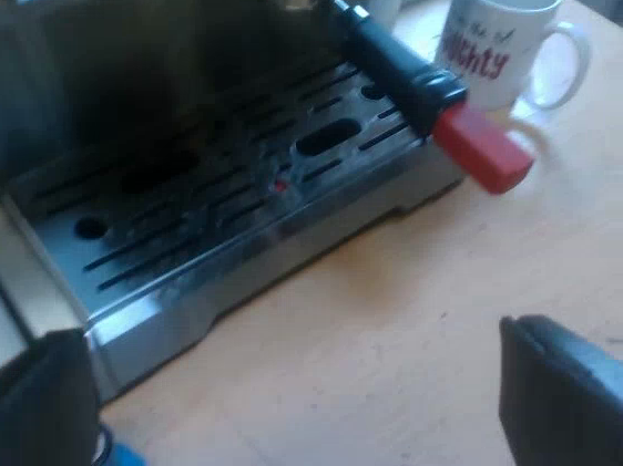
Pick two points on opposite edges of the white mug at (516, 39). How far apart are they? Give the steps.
True span: about 11.3 cm
Edges: (447, 19), (589, 61)
Apparent span = sqrt((589 - 447)^2 + (61 - 19)^2) = 148 px
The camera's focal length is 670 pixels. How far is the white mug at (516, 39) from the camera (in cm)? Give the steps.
Depth = focal length * true span / apparent span = 670 * 11.3 / 148 = 51.2 cm
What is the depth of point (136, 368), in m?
0.366
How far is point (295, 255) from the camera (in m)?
0.416
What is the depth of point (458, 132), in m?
0.323
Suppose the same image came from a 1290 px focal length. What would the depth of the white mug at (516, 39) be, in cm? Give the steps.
Depth = focal length * true span / apparent span = 1290 * 11.3 / 148 = 98.5 cm
